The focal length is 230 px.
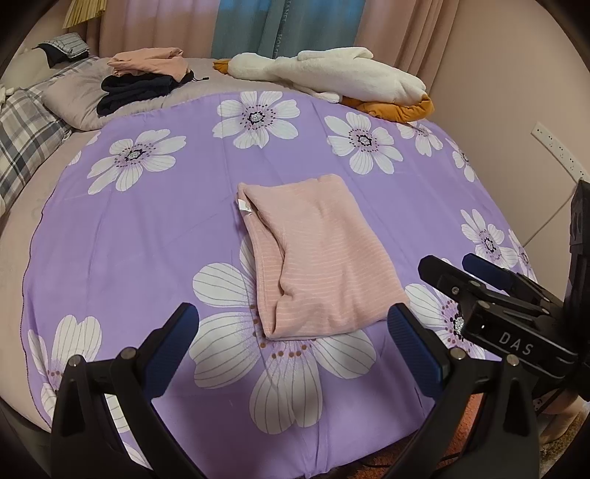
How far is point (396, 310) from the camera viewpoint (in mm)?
102

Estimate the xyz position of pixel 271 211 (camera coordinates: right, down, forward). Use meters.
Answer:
(-0.031, -0.037, 0.283)

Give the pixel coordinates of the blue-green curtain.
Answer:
[273,29]

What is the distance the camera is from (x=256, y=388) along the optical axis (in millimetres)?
187

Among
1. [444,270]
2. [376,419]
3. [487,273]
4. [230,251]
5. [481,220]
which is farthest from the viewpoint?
[481,220]

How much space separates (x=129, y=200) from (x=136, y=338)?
9.48 inches

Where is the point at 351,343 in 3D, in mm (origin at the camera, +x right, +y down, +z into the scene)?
(65, 120, 241)

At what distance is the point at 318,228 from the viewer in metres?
0.32

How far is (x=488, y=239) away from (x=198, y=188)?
72.1 centimetres

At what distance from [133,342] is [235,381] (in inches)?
4.87

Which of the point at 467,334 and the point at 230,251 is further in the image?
the point at 230,251

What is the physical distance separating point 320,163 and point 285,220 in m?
0.25

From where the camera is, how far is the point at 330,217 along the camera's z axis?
330 millimetres

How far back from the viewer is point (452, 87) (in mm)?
1017

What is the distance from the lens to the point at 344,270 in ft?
0.91

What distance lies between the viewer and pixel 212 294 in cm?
24.6

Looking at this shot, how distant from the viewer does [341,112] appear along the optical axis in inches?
23.28

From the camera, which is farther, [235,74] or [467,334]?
[235,74]
